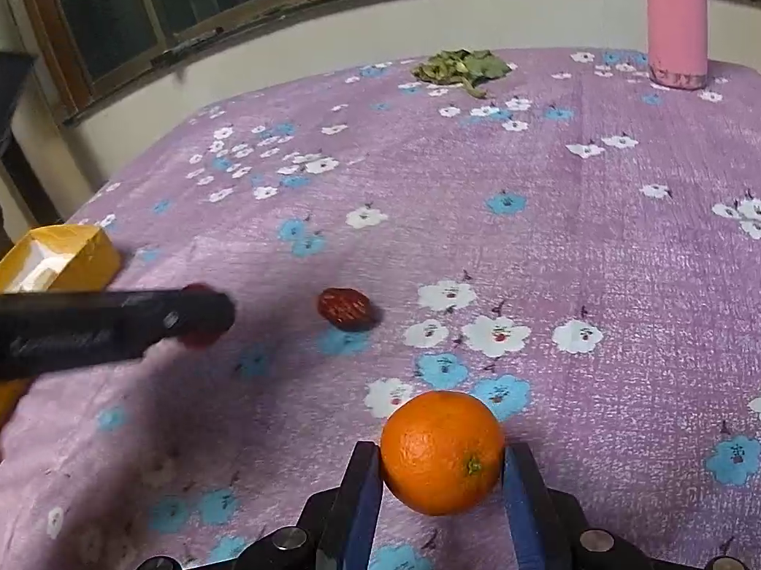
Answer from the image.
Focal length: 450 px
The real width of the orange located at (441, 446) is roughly 1.2 inches.
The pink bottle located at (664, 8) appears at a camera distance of 12.1 inches.
